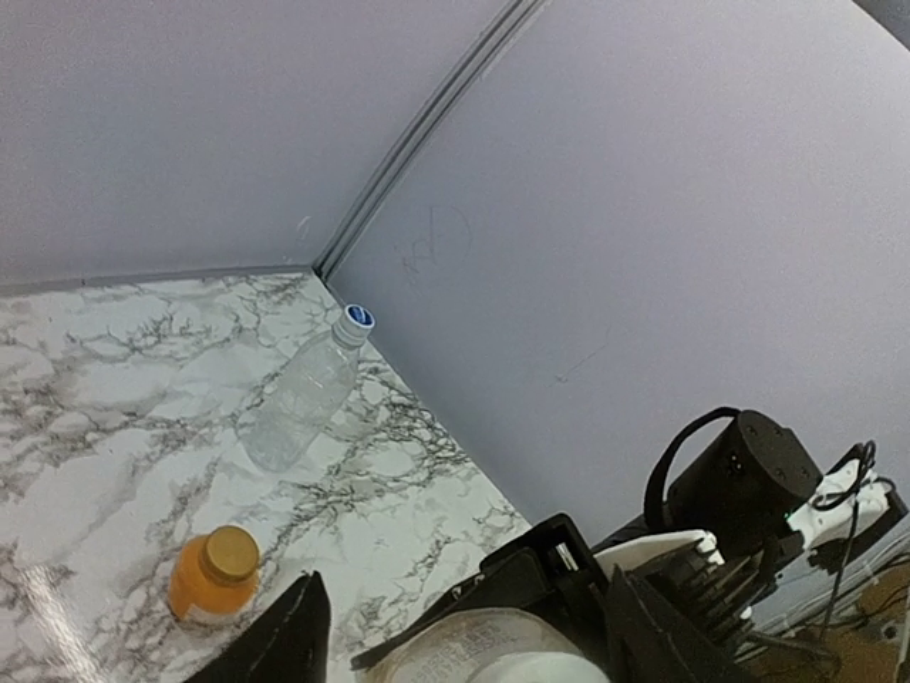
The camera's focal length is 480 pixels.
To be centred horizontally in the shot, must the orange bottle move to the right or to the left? right
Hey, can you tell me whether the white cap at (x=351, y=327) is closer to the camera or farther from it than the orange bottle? farther
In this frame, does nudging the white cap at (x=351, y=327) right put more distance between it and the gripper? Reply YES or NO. NO
